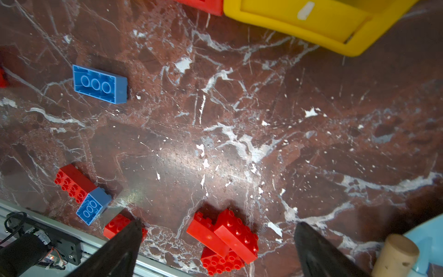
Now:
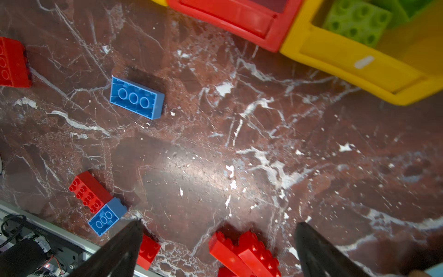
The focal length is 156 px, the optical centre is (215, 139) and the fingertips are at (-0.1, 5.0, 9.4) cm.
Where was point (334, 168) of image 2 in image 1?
[302, 135]
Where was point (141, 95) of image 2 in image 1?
[103, 80]
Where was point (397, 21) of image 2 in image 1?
out of view
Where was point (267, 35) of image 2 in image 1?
out of view
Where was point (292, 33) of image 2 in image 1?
out of view
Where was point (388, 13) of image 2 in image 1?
out of view
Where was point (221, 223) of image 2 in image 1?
[200, 203]
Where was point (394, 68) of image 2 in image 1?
[335, 13]
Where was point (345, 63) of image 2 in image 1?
[288, 16]
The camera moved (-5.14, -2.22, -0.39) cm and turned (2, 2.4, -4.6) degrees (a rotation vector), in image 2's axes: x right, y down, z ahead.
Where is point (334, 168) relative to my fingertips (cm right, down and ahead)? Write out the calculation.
Match in image 1: (302, 135)
Lens distortion: small
Without the rotation = (302, 135) rotated by (-2, -2.4, 4.6) degrees = (293, 147)
Parallax in x = 293 - 334 = -41 px
Pixels from centre = 293 - 215 = 78 px
Depth = (focal length * move right - pixels from centre * move ahead) / parallax = (156 * (-5.14) - 78 * (-0.39)) / (-41) = (-801.84 - (-30.42)) / (-41) = -771.42 / (-41) = 18.8 cm
Right of the camera: about 14.3 cm
Down from the camera: about 3.2 cm
From the fingertips = (right, down, depth) - fingertips = (14.3, 3.2, 18.8) - (-0.1, 5.0, 9.4) = (14.4, -1.8, 9.4) cm
Would the fingertips close on that exact spot? no
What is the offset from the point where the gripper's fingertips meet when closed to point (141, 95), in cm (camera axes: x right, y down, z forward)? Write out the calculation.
Match in image 1: (103, 80)
Lens distortion: small
Without the rotation = (103, 80) rotated by (-2, -2.4, 4.6) degrees = (99, 75)
Parallax in x = 99 - 141 = -42 px
Pixels from centre = 99 - 215 = -116 px
Depth = (focal length * move right - pixels from centre * move ahead) / parallax = (156 * (-5.14) - (-116) * (-0.39)) / (-42) = (-801.84 - 45.24) / (-42) = -847.08 / (-42) = 20.2 cm
Right of the camera: about -9.5 cm
Down from the camera: about -5.3 cm
From the fingertips = (right, down, depth) - fingertips = (-9.5, -5.3, 20.2) - (-0.1, 5.0, 9.4) = (-9.4, -10.3, 10.8) cm
Would the fingertips close on that exact spot? no
